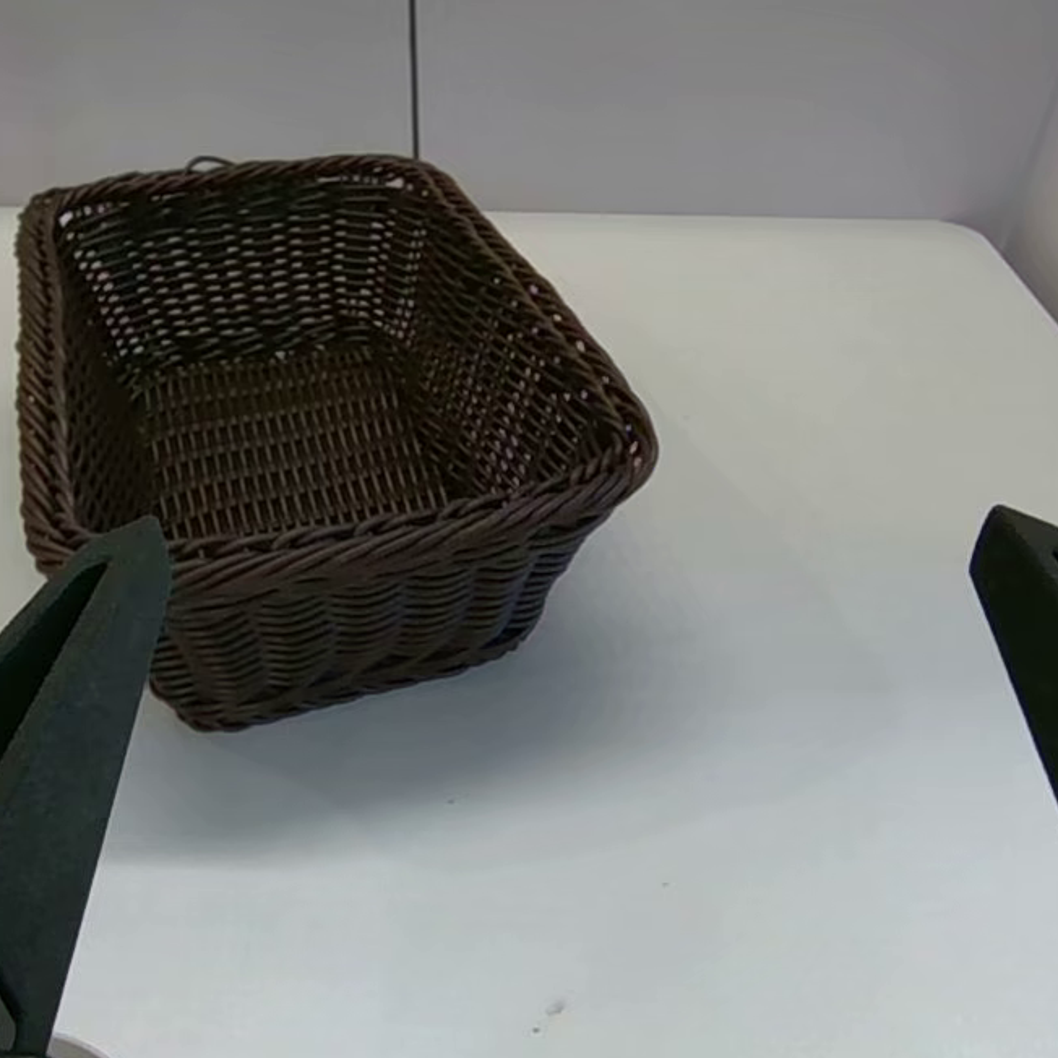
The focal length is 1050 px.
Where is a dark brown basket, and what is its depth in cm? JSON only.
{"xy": [315, 378], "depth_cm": 53.8}
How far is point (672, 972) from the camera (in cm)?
29.0
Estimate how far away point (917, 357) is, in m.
0.57
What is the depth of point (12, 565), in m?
0.43
